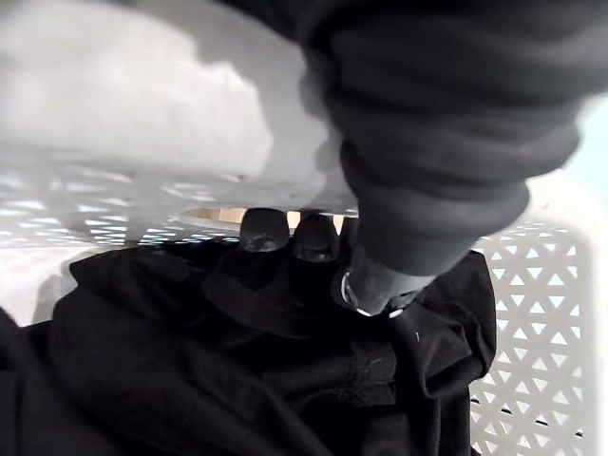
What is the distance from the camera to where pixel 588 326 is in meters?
0.174

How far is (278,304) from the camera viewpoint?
0.452 ft

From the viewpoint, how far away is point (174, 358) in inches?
4.51

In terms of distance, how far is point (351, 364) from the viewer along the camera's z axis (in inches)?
5.20

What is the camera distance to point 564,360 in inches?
7.22

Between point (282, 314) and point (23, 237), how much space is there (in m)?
0.136

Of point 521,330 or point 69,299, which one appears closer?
point 69,299

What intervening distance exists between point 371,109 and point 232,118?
0.026m

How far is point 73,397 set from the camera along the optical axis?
4.05 inches

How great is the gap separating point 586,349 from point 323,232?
0.186 metres

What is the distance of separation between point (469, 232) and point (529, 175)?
0.049 ft

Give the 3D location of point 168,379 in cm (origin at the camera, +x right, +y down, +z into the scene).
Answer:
(-5.3, 5.3, 10.8)

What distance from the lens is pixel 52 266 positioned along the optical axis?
0.189 meters

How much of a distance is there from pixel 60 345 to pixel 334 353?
0.112 metres

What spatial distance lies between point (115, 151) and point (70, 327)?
106mm

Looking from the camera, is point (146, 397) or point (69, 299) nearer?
point (146, 397)

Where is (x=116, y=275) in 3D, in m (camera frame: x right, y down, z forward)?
(-0.095, 0.019, 0.141)

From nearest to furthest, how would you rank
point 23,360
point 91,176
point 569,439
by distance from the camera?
point 91,176, point 23,360, point 569,439

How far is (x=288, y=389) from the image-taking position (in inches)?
4.79

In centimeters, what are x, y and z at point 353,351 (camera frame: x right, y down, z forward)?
(2.0, 5.3, 13.4)

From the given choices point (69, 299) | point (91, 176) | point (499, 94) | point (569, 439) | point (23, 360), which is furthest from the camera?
point (569, 439)

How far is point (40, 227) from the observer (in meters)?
0.126

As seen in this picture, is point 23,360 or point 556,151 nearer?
point 556,151
